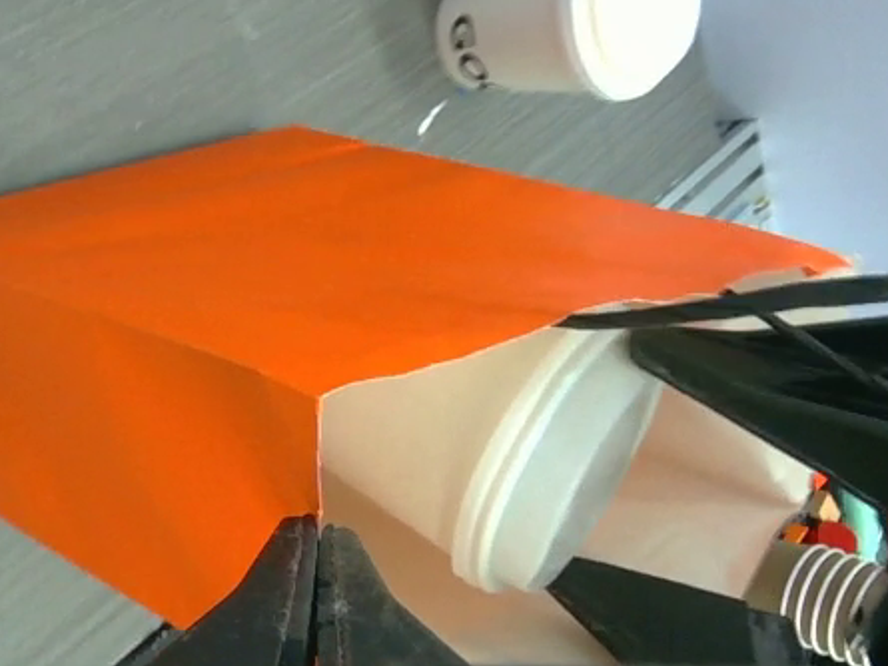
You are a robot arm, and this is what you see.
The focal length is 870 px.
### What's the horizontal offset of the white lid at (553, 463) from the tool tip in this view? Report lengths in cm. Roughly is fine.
Right 6 cm

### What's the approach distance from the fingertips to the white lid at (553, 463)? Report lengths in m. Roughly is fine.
0.05 m

